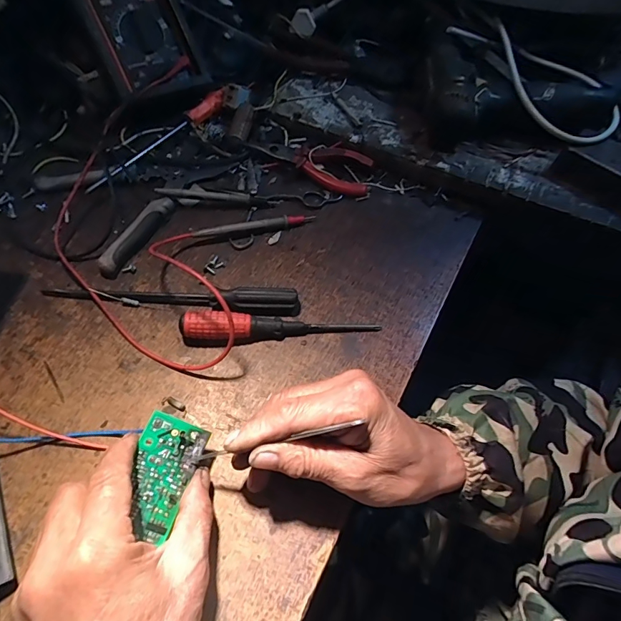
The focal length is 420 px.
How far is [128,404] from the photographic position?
12.77 inches

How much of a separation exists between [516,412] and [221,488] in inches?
8.80

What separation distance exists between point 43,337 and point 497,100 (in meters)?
0.505

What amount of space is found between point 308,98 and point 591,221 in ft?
1.152

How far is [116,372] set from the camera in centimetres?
33.8

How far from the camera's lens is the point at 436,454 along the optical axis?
27.2 cm

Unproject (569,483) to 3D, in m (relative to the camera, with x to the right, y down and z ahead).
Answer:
(0.199, 0.134, 0.321)

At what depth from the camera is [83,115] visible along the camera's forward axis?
505 mm

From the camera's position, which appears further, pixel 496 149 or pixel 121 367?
pixel 496 149

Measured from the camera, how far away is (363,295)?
1.293 ft

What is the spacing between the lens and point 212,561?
0.273 meters

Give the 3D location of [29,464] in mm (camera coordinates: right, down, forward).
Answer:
(-201, 110, 297)

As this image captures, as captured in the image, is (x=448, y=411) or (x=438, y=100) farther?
(x=438, y=100)

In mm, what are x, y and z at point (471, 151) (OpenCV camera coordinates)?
(182, -179, 469)

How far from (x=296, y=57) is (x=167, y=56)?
0.168 m

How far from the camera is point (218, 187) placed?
0.452 m

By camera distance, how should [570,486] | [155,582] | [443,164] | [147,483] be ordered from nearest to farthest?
1. [155,582]
2. [147,483]
3. [570,486]
4. [443,164]

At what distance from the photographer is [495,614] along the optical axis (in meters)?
0.385

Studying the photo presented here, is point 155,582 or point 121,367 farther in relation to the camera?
point 121,367

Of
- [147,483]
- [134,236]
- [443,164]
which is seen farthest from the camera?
[443,164]

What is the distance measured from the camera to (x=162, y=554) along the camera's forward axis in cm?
23.5

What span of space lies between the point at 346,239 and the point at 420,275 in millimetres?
84

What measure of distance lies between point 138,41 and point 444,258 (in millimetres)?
423
